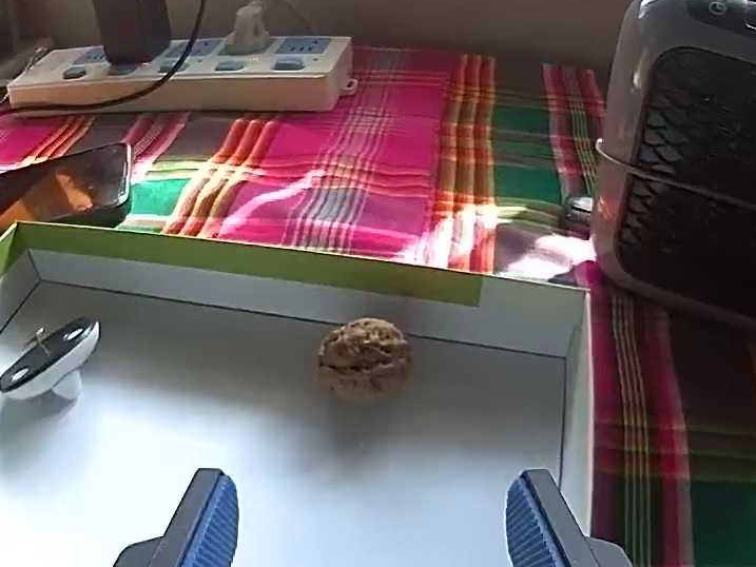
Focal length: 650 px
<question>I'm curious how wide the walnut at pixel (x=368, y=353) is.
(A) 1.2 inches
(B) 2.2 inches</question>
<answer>A</answer>
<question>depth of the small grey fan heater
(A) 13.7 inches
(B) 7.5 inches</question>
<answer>B</answer>
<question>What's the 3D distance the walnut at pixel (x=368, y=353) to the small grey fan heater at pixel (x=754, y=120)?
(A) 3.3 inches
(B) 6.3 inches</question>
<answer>B</answer>
